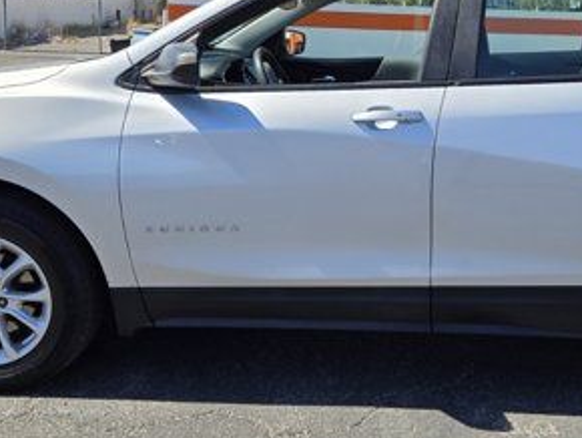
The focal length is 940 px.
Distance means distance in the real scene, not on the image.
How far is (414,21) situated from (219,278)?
130 centimetres

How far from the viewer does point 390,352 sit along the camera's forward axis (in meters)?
4.24

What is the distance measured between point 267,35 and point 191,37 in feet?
1.98

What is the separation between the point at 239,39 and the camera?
158 inches

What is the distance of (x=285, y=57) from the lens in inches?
181

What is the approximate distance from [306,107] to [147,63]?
0.64m

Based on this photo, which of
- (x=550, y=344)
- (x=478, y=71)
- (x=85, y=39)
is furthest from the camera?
(x=85, y=39)

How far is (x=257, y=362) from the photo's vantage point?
164 inches

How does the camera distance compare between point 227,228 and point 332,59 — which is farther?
point 332,59

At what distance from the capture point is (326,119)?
11.4 feet

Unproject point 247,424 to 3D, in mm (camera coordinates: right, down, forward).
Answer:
(-154, 762, 3580)

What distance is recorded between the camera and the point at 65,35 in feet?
103

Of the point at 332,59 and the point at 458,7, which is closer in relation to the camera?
the point at 458,7

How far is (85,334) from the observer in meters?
3.80

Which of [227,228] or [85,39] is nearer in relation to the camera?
[227,228]

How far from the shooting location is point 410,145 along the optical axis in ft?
11.1

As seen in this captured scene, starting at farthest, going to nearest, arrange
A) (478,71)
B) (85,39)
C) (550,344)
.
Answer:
1. (85,39)
2. (550,344)
3. (478,71)

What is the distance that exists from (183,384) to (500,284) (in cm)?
138

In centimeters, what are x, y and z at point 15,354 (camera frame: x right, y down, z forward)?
(-106, 52, 385)

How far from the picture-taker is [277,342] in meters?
4.40

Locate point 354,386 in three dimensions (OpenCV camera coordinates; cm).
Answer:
(26, 69, 389)

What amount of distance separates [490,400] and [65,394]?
1.69 metres

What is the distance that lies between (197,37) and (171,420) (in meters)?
1.46
